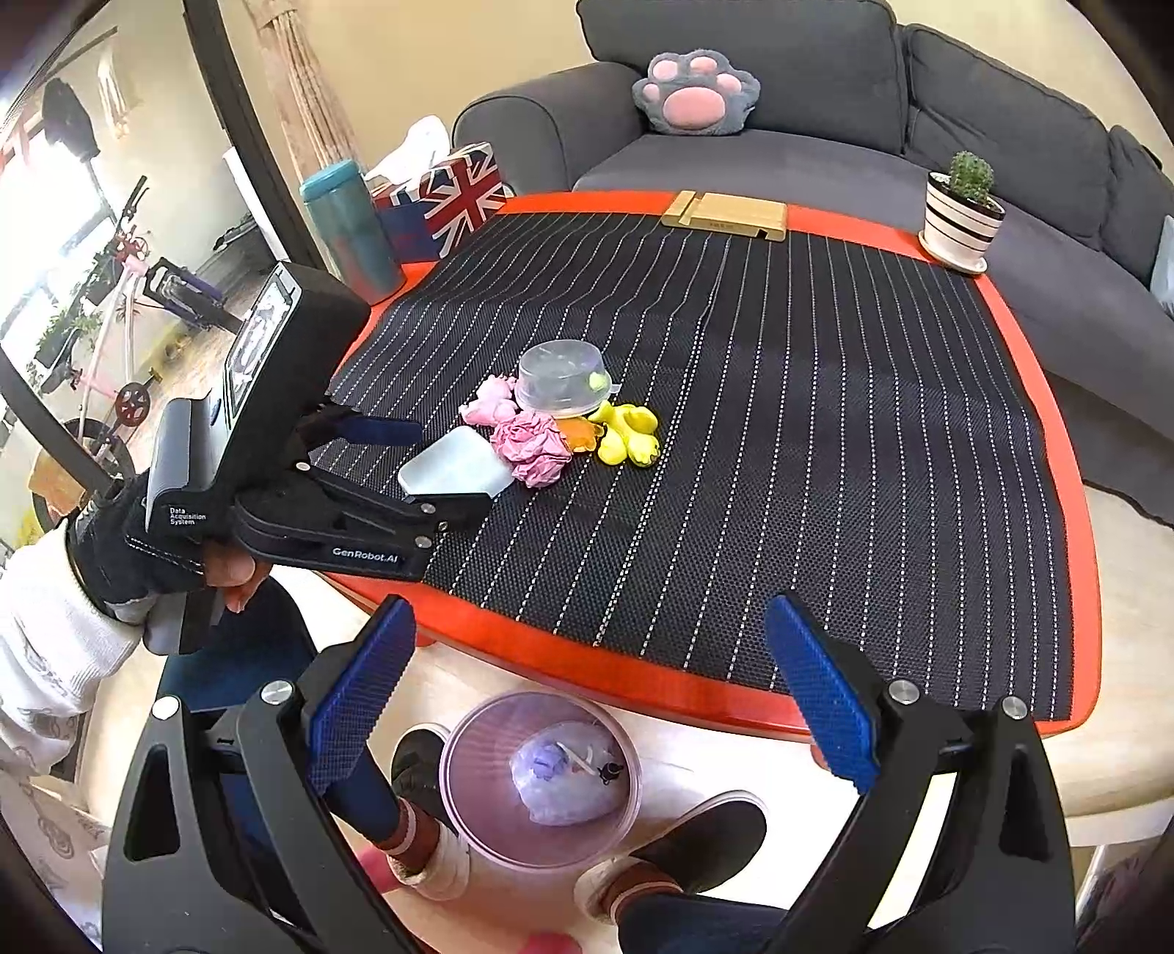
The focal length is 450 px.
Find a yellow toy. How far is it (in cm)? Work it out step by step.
Pixel: (633, 425)
Edge pixels: (622, 461), (625, 404)
Size in pixels = √((625 − 622)² + (461 − 404)²) = 57 px
Actual size ≈ 3.1 cm
Distance from the camera = focal length × actual size / size in pixels = 450 × 3.1 / 57 = 24.5 cm
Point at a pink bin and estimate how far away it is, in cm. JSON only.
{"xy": [478, 793], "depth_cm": 42.8}
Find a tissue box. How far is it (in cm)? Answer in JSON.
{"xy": [425, 216], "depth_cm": 40.4}
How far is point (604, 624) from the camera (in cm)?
19.8
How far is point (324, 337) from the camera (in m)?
0.129
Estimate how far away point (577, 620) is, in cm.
20.2
